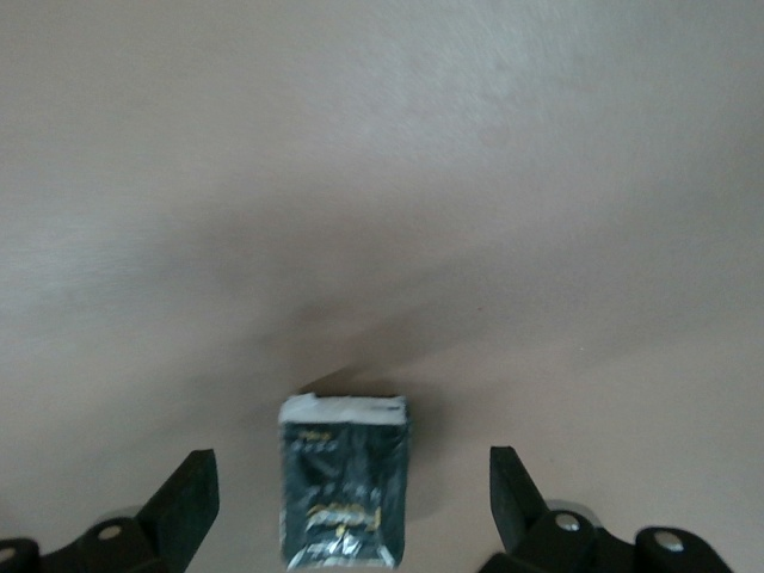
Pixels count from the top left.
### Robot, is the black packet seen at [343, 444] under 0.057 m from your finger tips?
yes

